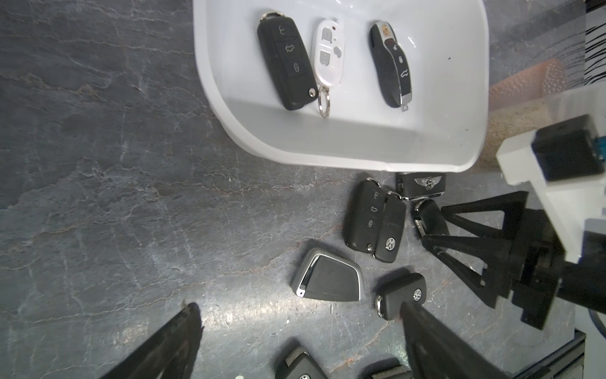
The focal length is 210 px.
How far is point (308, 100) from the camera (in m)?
0.172
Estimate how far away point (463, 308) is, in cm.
29.9
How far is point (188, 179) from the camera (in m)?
0.154
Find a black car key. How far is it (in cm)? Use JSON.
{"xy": [282, 48], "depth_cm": 16.1}
